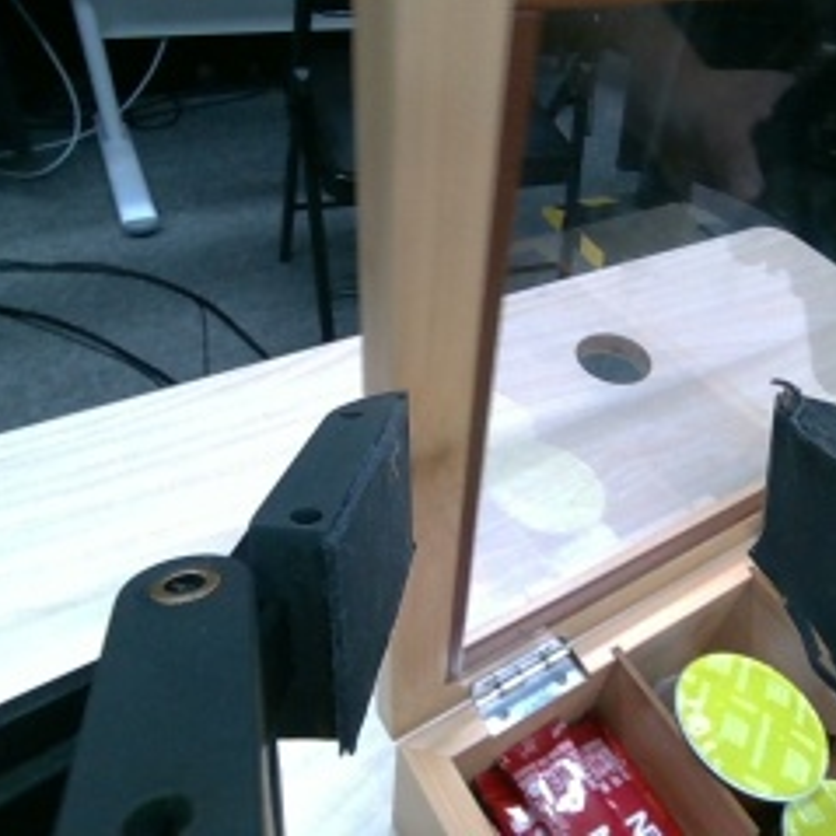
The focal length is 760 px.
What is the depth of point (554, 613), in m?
0.248
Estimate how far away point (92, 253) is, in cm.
148.3
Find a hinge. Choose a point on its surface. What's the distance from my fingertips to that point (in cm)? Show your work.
Where the fingertips would meet: at (592, 467), depth ≈ 11.4 cm
Hinge: at (519, 680), depth ≈ 25.0 cm
Forward = object depth − fingertip depth = 25.0 − 11.4 = 13.6 cm
Right of the fingertips ≈ -1.2 cm
Down from the fingertips ≈ 7.9 cm
Total distance = √(forward² + right² + down²) = √(13.6² + (-1.2)² + 7.9²) = 15.8 cm
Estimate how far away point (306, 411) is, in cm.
42.3
